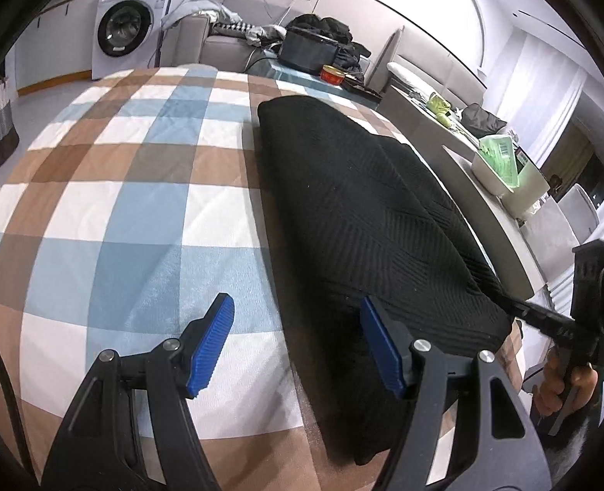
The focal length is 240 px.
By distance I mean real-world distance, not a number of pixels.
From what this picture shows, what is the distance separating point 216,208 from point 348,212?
111mm

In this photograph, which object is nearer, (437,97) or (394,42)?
(437,97)

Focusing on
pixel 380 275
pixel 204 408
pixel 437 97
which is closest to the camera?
pixel 204 408

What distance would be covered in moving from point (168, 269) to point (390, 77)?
3658 millimetres

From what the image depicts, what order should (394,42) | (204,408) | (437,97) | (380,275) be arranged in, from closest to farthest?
(204,408) → (380,275) → (437,97) → (394,42)

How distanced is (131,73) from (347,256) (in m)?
0.578

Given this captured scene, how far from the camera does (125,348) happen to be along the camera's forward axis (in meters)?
0.105

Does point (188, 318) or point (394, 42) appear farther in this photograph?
point (394, 42)

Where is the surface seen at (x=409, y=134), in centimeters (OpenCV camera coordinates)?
(45.6, -45.9, 84.7)

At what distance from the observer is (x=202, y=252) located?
0.540 ft

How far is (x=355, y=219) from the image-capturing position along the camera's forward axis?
0.180 m

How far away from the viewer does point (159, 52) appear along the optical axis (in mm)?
1363

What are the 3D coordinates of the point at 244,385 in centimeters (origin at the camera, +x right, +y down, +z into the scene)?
(-3.4, 8.5, 12.4)

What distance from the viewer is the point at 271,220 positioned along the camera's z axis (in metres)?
0.208

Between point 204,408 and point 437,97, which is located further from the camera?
point 437,97

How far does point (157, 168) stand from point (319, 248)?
17.5 cm

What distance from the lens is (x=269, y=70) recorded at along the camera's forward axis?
1007mm

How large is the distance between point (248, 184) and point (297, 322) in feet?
0.455

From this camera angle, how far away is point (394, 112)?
0.963 metres

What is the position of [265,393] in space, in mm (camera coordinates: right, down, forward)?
(-22, 91, 125)

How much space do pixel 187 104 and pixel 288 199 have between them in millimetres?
263

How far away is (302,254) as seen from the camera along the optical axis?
0.523 ft

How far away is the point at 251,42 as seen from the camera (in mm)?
1387
